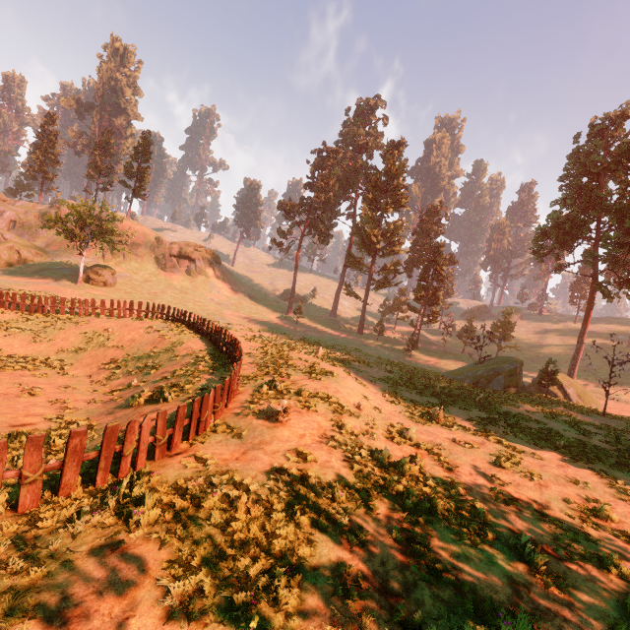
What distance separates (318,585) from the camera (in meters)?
5.24

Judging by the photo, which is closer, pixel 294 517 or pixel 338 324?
pixel 294 517

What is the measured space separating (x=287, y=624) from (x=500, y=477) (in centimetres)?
919

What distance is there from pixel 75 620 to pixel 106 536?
1.44 m

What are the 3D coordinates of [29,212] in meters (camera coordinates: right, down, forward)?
(-46.84, -16.85, 51.59)

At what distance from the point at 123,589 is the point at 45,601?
2.84 ft

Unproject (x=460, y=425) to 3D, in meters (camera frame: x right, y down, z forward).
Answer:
(7.20, 5.49, 15.62)

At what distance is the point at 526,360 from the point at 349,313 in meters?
34.5

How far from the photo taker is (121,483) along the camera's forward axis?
6.32 m

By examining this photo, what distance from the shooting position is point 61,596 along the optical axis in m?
4.11

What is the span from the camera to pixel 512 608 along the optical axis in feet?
18.3

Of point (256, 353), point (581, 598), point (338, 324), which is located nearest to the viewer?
point (581, 598)

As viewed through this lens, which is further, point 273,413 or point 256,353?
point 256,353

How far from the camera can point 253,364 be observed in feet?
53.6

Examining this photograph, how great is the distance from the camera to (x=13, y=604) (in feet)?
12.8

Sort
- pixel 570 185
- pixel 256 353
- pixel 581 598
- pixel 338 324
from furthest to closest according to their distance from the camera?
1. pixel 338 324
2. pixel 570 185
3. pixel 256 353
4. pixel 581 598

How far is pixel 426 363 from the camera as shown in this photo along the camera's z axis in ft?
136

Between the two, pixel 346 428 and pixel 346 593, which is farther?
pixel 346 428

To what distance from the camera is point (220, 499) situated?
652 centimetres

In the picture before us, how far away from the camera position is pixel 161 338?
18.7 m

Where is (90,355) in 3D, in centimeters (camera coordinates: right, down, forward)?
(-1312, 238, 1838)

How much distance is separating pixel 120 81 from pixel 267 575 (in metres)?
98.9

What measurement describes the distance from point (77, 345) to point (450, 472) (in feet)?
69.4
